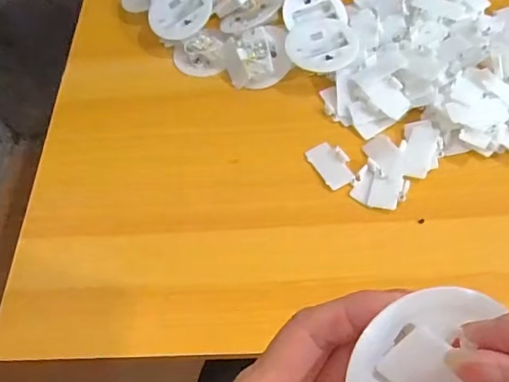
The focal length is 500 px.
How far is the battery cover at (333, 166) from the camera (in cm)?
43.4
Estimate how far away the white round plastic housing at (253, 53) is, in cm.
49.1
